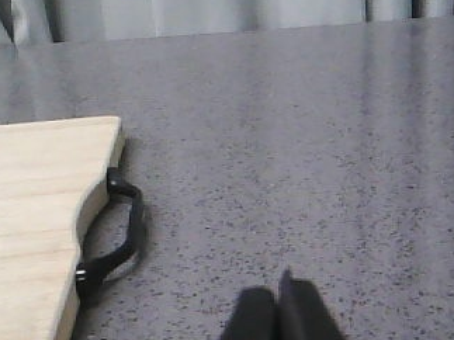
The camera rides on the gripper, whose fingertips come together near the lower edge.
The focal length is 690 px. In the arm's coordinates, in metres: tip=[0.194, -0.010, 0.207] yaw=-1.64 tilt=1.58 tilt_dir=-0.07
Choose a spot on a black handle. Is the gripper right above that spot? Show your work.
Black handle: at (92, 270)
Going straight down, the gripper lands: below the picture
Offset right in the picture ~ -0.085 m
Offset up in the picture ~ 0.156 m
Picture right, in the arm's axes = (cos(yaw), sin(yaw)) = (cos(-1.64), sin(-1.64)) = (-0.069, -0.998)
Picture up, in the arm's axes = (-sin(yaw), cos(yaw)) = (0.998, -0.069)
Move = offset right * picture right + offset up * picture up = -0.085 * (-0.069, -0.998) + 0.156 * (0.998, -0.069) = (0.162, 0.074) m
Goal = tip + move = (0.194, -0.010) + (0.162, 0.074) = (0.356, 0.064) m
Distance to move = sqrt(0.162**2 + 0.074**2) = 0.178 m
Lined up (within 0.02 m)? 0.178 >= 0.02, so no
